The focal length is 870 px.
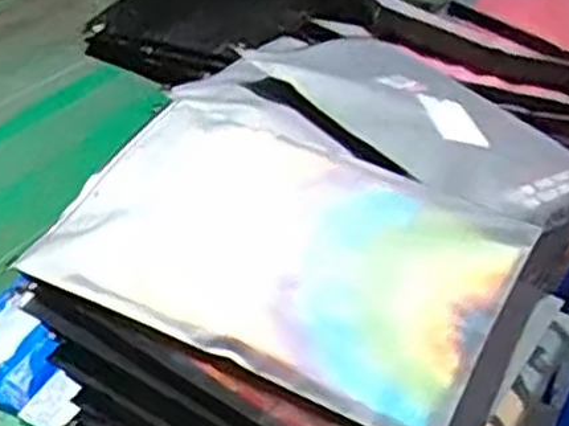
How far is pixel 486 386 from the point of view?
0.712 meters

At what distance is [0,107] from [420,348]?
103.7 centimetres

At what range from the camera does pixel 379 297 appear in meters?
0.616

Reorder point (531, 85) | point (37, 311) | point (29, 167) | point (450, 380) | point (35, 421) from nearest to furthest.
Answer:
point (450, 380) → point (37, 311) → point (35, 421) → point (531, 85) → point (29, 167)

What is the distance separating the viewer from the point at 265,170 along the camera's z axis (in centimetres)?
70.5

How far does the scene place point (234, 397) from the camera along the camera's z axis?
584mm

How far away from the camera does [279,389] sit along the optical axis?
57.7cm

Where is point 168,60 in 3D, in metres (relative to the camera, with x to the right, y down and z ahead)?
(-0.185, -0.242, 1.404)

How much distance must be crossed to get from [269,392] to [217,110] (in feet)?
1.055

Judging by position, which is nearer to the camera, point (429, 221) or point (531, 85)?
point (429, 221)

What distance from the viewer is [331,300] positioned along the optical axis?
23.92 inches

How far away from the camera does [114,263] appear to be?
631 mm

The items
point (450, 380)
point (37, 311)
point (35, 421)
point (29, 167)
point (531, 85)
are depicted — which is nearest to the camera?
point (450, 380)

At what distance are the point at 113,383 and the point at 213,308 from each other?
11.4 cm

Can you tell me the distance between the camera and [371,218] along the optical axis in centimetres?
66.9

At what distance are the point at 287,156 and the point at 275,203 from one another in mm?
78

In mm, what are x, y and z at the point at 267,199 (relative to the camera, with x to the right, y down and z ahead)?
(-13, -10, 669)

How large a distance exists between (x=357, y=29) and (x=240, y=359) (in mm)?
619

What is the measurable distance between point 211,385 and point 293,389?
0.060m

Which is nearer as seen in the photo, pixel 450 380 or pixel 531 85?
pixel 450 380

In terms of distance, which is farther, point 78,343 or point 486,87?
point 486,87

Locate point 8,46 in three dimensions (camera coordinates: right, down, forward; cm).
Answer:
(-45.6, -27.5, 143.5)

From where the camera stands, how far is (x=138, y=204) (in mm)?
680
